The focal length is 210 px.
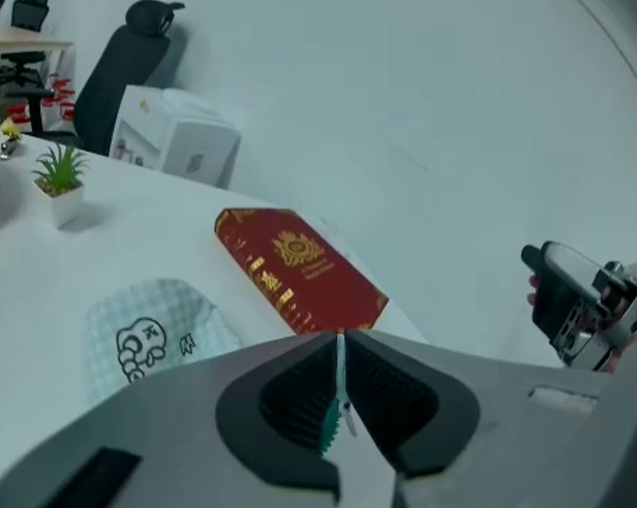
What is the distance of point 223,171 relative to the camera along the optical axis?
29.82 inches

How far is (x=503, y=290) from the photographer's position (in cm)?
65.3

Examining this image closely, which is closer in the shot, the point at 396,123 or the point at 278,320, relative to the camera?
the point at 278,320

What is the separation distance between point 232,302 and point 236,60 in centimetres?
84.6

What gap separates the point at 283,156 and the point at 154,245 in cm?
54.7

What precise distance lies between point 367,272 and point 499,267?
0.533 m

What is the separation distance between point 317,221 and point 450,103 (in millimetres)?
548

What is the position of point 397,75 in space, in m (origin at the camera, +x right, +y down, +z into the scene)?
(0.232, -0.536, 0.472)

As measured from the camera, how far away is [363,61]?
479 millimetres

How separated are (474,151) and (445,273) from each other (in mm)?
438

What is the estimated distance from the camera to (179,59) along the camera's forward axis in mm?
608

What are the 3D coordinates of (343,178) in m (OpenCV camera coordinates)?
(0.080, -0.246, 0.656)

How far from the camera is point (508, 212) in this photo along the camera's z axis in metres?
0.542

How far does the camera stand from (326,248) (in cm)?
41.4

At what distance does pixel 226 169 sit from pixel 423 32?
0.840m

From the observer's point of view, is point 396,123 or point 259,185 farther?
point 259,185

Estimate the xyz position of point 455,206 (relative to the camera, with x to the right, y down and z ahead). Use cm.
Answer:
(44.5, -14.6, 59.2)

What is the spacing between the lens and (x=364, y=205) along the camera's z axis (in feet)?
2.213

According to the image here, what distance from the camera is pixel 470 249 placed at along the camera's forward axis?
2.077 feet

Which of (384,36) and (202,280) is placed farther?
(384,36)

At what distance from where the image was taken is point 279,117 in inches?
24.57

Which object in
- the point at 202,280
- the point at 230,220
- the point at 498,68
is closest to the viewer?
the point at 202,280

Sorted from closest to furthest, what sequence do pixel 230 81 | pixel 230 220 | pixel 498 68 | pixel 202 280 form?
pixel 202 280, pixel 230 220, pixel 498 68, pixel 230 81
